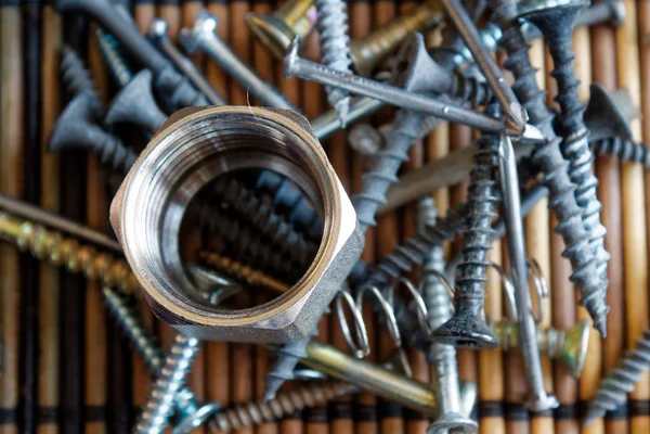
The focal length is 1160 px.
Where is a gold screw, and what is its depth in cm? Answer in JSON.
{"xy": [551, 343], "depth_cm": 14.9}
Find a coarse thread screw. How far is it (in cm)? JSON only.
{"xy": [557, 181], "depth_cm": 14.0}
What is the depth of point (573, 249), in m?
0.140
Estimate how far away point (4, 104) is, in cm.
15.9
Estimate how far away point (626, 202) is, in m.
0.155
